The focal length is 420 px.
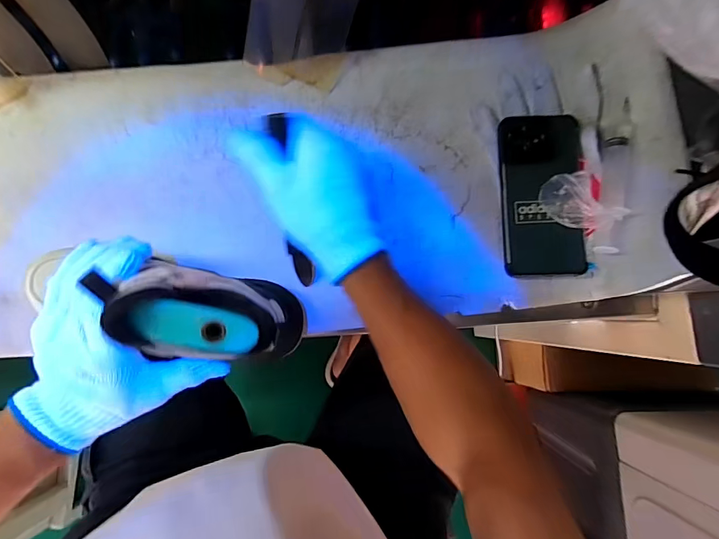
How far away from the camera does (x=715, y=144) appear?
279mm

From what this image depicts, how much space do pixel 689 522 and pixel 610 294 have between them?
0.341 metres

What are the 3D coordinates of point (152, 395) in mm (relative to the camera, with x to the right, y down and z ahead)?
(-179, 109, 359)

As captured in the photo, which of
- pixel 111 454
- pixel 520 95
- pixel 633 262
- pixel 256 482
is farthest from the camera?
pixel 111 454

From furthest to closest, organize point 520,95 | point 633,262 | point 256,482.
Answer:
point 520,95 > point 633,262 > point 256,482

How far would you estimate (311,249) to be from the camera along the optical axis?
0.341 metres

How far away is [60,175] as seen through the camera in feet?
1.414

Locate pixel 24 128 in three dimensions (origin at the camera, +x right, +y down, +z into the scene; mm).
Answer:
(-358, -151, 440)

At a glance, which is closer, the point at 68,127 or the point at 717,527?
the point at 68,127

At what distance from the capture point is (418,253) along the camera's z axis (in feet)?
1.462

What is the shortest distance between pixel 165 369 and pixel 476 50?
1.441ft

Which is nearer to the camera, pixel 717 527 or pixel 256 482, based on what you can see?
pixel 256 482

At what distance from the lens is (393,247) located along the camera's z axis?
44.2 centimetres

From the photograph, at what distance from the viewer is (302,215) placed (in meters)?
0.335

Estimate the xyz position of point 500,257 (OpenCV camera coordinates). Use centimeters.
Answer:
(14.6, -1.3, 43.8)

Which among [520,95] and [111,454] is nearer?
[520,95]

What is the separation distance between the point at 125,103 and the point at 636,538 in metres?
0.886

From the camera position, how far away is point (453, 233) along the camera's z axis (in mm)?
447

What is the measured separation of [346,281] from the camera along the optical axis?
34.6cm

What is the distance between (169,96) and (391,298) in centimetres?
32.7

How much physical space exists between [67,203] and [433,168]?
38.5cm

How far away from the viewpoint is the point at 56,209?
1.410ft

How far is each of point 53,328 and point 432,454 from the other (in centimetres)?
33.7
